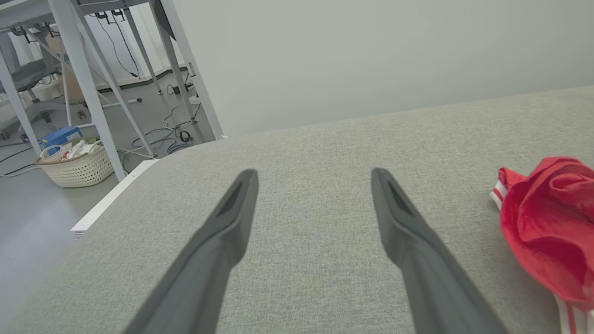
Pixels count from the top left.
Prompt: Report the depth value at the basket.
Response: The image puts the basket at a depth of 125.3cm.

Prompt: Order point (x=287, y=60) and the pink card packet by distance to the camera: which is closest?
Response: No pink card packet in view, so I can't say.

